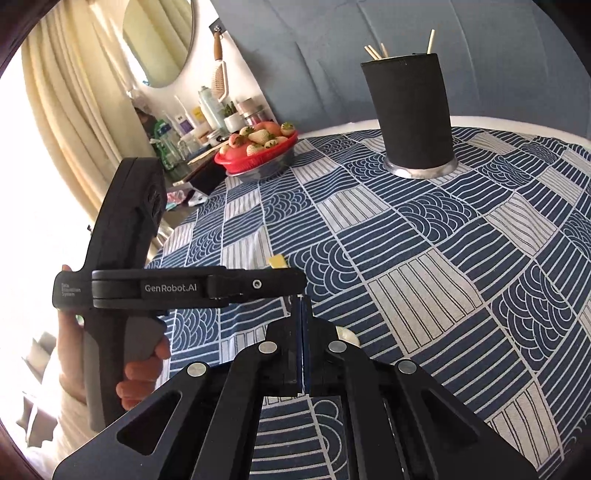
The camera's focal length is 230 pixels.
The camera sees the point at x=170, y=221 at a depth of 88.7cm.
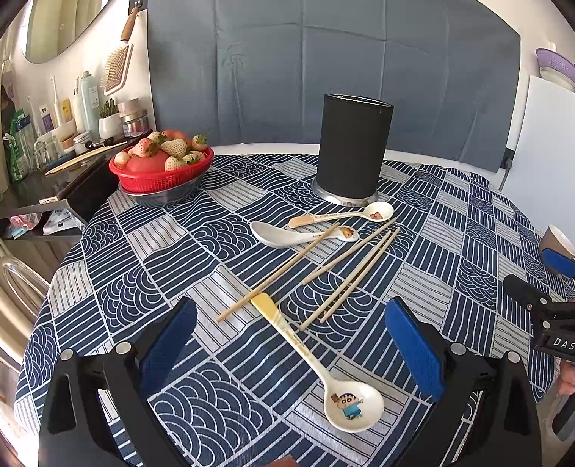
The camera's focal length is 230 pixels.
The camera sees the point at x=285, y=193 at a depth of 37.5cm.
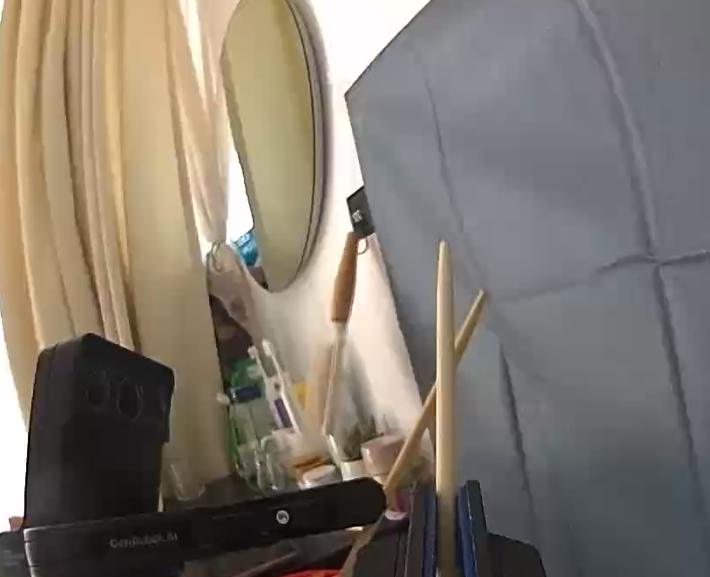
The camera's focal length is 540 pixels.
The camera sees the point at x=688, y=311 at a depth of 29.2cm.
